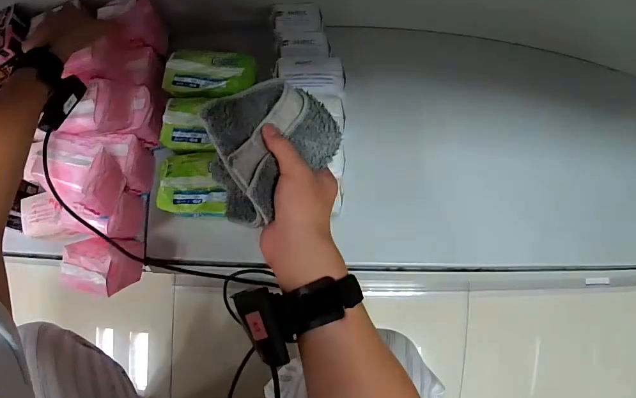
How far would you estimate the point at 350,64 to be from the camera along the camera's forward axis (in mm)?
827

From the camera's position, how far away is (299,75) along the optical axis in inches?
21.53

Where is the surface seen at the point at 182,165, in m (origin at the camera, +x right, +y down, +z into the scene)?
(-0.175, -0.046, 0.490)

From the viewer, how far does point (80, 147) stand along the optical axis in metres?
0.41

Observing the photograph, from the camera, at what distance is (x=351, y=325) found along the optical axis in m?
0.30

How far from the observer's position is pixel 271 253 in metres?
0.34

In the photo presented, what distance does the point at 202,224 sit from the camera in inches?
22.48

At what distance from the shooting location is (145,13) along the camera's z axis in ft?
1.75

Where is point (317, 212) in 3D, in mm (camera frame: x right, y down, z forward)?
(0, 11, 334)

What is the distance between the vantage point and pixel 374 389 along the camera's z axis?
0.896 ft

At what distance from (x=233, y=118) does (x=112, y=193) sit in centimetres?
23.2

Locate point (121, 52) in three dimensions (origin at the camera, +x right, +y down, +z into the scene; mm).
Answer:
(-274, -222, 494)

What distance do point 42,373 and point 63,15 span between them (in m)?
0.47

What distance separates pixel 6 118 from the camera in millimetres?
267
